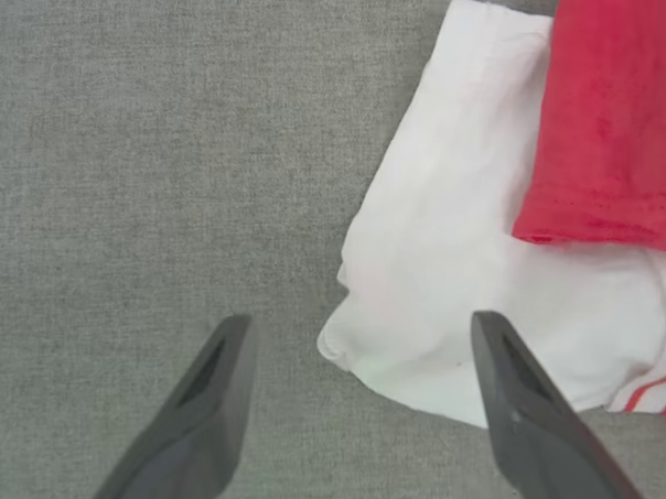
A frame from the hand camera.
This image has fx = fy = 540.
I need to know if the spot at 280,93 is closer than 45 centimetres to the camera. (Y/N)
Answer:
Y
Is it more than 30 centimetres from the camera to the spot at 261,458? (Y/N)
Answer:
N
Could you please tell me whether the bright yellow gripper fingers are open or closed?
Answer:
They're open, but dark grey, not yellow.
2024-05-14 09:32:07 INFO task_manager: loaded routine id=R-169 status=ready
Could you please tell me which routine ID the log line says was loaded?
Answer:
R-169
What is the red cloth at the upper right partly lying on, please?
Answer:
A white cloth.
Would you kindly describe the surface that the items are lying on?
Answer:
They are lying on a plain grey surface that looks like woven fabric.
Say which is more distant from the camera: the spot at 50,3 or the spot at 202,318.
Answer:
spot at 50,3
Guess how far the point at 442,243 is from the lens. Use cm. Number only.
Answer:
17.3
